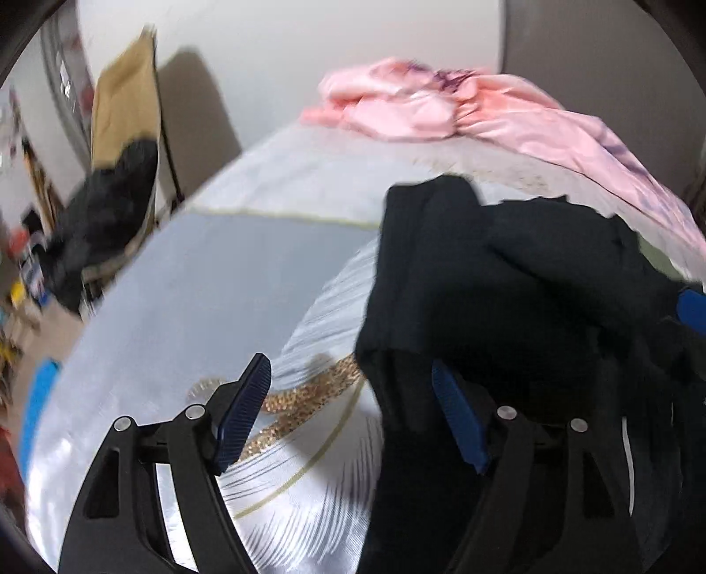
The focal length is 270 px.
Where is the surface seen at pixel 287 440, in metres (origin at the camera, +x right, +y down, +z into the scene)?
(-0.033, 0.078, 0.124)

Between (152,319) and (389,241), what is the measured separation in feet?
0.63

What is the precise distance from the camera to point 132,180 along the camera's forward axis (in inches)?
18.13

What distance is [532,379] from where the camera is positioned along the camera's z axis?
103 millimetres

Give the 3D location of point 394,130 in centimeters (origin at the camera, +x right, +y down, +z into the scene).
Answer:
(6.4, -23.8, 35.2)

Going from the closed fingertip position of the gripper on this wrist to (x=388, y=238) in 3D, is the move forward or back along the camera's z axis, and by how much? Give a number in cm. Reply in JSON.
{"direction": "forward", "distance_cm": 3.4}

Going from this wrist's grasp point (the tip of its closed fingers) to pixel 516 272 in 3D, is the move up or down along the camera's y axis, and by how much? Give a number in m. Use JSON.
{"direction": "up", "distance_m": 0.044}

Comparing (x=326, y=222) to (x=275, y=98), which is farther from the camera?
(x=275, y=98)

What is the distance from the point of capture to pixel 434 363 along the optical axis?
11.1 centimetres

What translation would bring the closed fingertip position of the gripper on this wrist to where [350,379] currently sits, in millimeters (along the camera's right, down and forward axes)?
(0, 14, 13)

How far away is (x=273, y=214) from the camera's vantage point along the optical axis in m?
0.25

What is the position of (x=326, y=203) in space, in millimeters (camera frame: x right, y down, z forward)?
(-24, -84, 253)

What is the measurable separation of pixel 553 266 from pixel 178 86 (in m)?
1.11

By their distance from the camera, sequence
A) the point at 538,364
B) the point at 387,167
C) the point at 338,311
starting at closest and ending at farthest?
the point at 538,364, the point at 338,311, the point at 387,167

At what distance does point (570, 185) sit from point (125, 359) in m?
0.54

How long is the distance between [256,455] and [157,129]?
790 millimetres

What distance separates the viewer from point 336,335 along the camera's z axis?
6.38 inches

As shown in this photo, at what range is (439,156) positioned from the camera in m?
0.31

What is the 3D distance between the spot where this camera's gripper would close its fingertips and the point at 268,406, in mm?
54

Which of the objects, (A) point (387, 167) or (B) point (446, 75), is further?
(B) point (446, 75)

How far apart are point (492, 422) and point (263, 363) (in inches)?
3.64

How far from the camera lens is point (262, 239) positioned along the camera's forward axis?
227mm

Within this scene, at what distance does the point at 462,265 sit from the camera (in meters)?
0.13

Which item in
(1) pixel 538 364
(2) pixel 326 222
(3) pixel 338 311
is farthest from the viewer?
(2) pixel 326 222

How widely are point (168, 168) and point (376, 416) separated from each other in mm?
851

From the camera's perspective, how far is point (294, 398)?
0.14 meters
